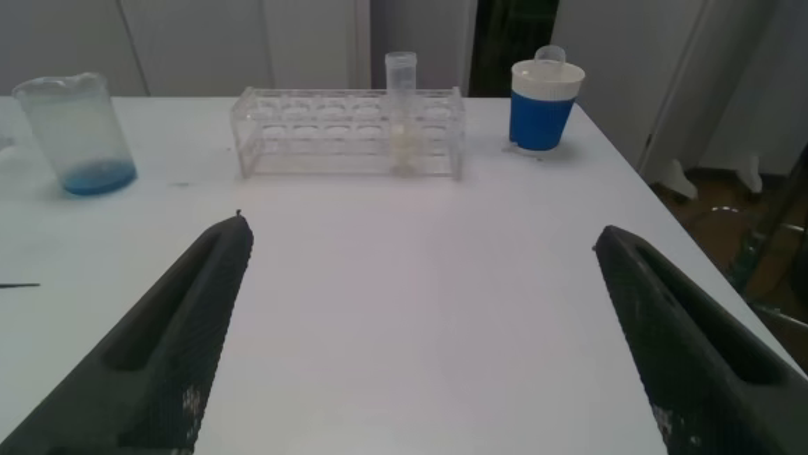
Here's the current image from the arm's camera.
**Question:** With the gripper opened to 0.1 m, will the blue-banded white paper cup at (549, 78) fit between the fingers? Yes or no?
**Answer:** yes

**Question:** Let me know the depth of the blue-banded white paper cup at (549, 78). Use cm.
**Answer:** 48.2

